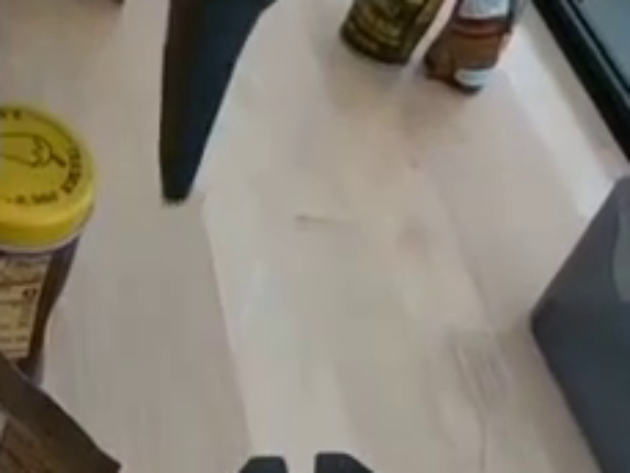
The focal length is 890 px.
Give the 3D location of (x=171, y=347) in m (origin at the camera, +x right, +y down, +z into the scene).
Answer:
(-0.060, 0.046, 0.365)

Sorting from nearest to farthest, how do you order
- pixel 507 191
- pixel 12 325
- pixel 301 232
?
pixel 12 325
pixel 301 232
pixel 507 191

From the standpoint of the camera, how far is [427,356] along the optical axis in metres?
0.419

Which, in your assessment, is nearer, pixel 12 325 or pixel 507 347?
pixel 12 325

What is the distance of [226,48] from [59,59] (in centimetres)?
25.3

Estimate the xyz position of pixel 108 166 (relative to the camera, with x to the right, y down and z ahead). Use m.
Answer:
(-0.100, -0.033, 0.424)

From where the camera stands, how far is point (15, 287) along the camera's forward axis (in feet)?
0.860

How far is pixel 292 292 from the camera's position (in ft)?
1.356

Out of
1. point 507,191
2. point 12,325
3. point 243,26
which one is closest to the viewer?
point 243,26

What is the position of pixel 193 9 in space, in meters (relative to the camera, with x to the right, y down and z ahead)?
(-0.034, -0.062, 0.249)

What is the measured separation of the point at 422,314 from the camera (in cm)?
43.6

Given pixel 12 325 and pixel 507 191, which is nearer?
pixel 12 325

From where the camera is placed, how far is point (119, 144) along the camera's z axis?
0.438 metres

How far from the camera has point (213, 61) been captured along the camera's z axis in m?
0.240

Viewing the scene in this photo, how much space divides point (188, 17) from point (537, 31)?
0.485 meters

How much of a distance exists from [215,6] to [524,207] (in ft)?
1.073

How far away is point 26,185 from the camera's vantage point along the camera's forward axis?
248 mm

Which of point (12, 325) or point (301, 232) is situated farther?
point (301, 232)

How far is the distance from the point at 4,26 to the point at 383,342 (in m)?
0.257

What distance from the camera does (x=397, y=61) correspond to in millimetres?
581

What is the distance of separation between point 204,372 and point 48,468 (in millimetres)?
156

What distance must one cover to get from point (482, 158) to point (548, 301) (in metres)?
0.126

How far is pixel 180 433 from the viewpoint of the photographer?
33.8cm
